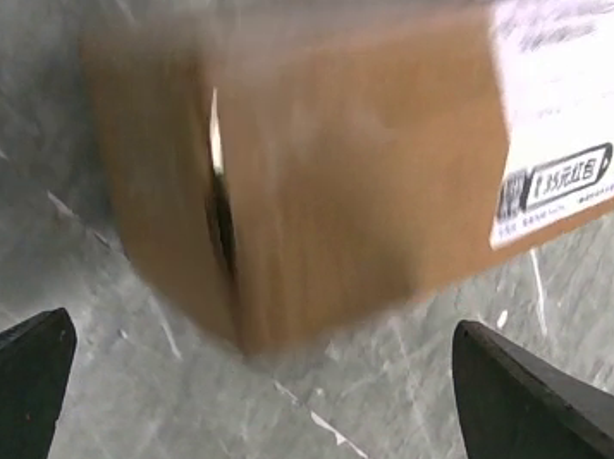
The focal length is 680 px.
Operator: Depth check: is point [164, 141] in front of point [597, 215] from the camera's point of view? Format: JSON
Robot: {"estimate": true}
Operator: Is point [360, 116] in excess of 0.086 m from the lens? Format: JSON
Robot: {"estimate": true}
Operator: Which one is farther, camera-wise: point [0, 169] or point [356, 313]? Format: JSON
Robot: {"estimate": "point [0, 169]"}
Operator: How far does the camera sit from point [389, 55], in metres? Format: JSON
Robot: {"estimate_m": 0.139}
Operator: Q: distance between point [0, 169] and point [164, 141], in metres? Format: JSON
Robot: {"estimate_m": 0.063}
